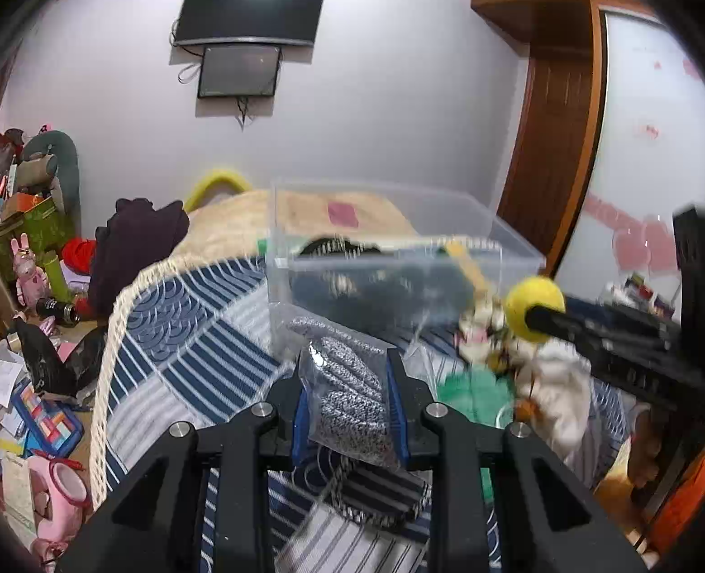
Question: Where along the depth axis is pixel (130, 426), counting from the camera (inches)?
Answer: 4.9 in

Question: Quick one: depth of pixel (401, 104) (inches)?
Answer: 55.4 in

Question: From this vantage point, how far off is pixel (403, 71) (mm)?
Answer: 1281 mm

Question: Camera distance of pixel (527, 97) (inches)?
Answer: 59.7 in

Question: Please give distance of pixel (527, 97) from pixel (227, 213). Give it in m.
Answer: 2.355 m

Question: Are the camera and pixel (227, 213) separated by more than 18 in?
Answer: yes

